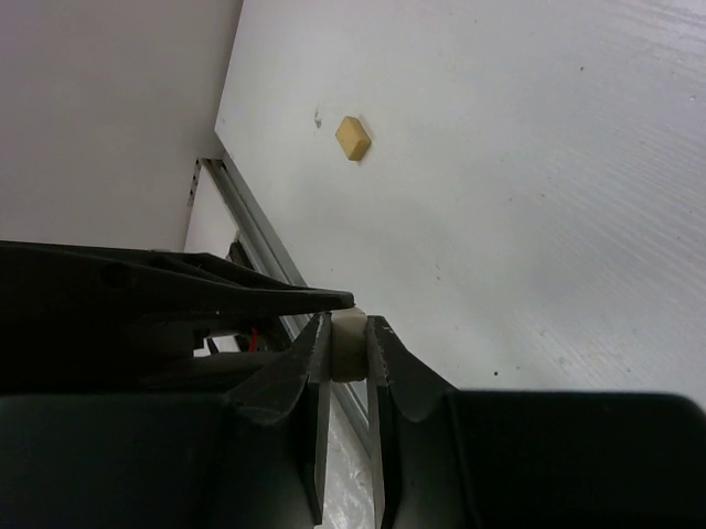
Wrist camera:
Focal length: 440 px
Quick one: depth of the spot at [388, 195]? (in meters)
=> About 0.338 meters.
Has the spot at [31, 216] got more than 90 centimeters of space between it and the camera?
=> Nope.
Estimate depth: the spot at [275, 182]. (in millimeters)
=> About 501 millimeters.
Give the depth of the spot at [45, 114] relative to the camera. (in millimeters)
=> About 572 millimeters.
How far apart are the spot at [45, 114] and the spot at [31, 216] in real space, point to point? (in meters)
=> About 0.162 meters.
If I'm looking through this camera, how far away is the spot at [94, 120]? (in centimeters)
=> About 60.6 centimeters.
